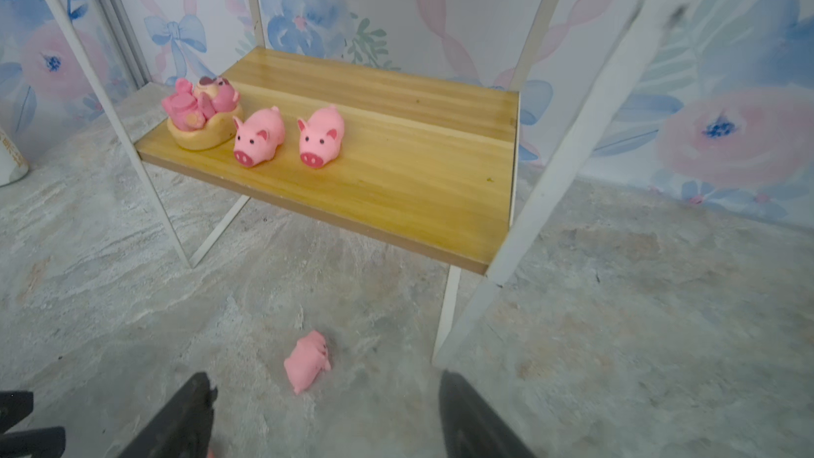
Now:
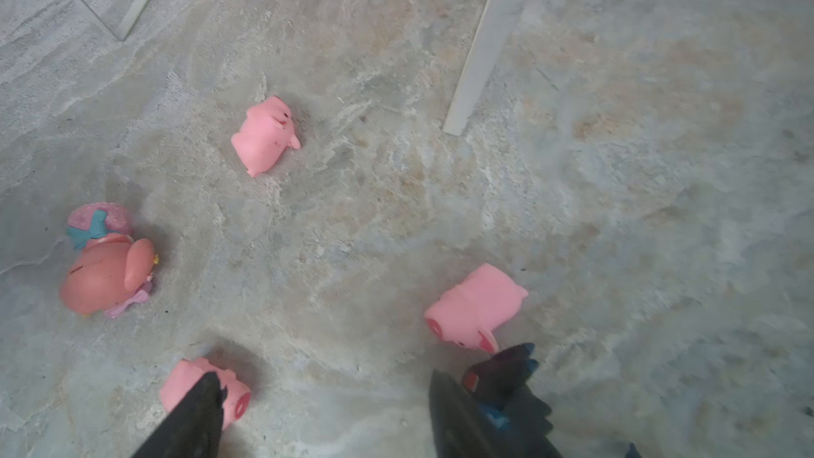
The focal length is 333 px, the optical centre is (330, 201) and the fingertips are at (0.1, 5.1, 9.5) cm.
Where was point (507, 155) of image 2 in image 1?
[477, 388]
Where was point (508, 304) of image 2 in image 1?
out of view
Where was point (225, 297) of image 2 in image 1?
out of view
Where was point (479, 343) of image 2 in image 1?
out of view
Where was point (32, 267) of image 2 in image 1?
out of view
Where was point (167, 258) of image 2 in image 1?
out of view
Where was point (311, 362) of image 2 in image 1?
out of view
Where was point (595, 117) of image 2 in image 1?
[528, 363]
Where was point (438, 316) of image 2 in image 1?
out of view
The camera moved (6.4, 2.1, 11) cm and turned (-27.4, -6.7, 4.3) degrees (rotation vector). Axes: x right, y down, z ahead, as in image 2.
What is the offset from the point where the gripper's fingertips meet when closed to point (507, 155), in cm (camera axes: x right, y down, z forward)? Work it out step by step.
Same point in image 1: (477, 388)
Lens distortion: small, but non-square pixels can throw off triangulation
Depth ≈ 20.7 cm
Right of the camera ≈ 11.1 cm
Down from the camera ≈ -2.7 cm
Offset = (right, down, depth) - fingertips = (11.1, -2.7, 20.7) - (0.1, 5.1, 9.5) = (11.0, -7.8, 11.2) cm
Would closing now pinch that exact spot? no
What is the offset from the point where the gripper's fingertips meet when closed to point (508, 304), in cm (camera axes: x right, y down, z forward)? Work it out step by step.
Same point in image 1: out of view, so can't triangulate
Depth ≈ 16.1 cm
Right of the camera ≈ 8.7 cm
Down from the camera ≈ 4.7 cm
Offset = (right, down, depth) - fingertips = (8.7, 4.7, 16.1) - (0.1, 5.1, 9.5) = (8.6, -0.4, 6.6) cm
Would closing now pinch that exact spot? no
